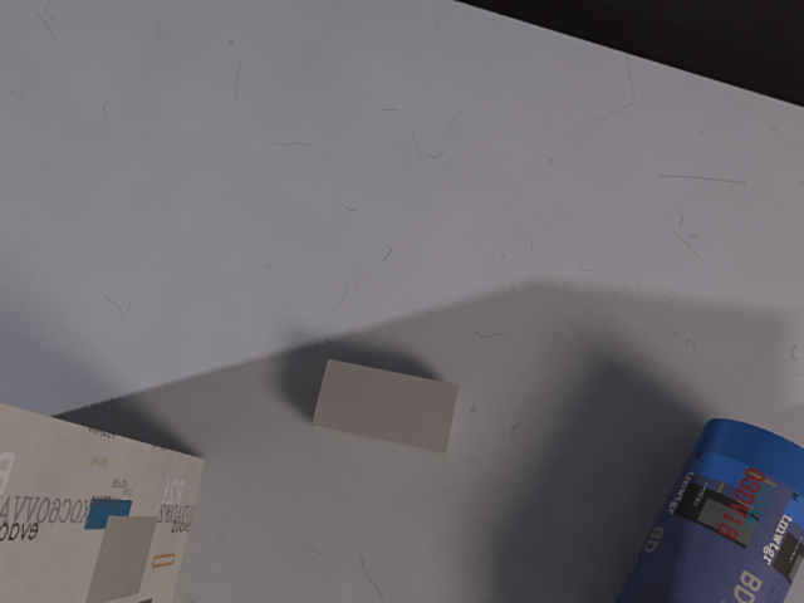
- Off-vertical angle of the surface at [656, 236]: 90°
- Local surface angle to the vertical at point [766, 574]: 70°
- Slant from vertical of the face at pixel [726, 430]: 30°
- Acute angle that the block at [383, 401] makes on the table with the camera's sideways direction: 12°
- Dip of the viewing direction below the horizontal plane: 72°
